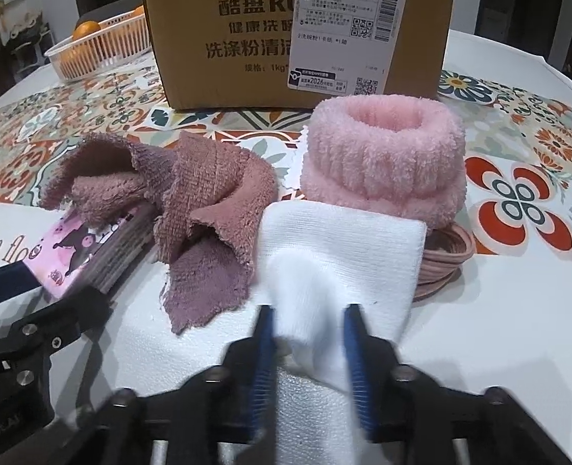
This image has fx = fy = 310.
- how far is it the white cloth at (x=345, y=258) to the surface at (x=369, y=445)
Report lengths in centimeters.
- approx. 7.5 centimeters
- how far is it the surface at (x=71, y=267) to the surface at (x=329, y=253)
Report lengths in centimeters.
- approx. 12.1 centimeters
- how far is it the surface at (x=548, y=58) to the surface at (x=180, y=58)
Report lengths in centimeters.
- approx. 295.3 centimeters
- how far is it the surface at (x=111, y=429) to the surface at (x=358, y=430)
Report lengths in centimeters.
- approx. 8.6 centimeters
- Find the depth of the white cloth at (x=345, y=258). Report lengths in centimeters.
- approx. 12.3 centimeters
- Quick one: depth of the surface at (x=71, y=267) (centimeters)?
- approx. 12.5 centimeters
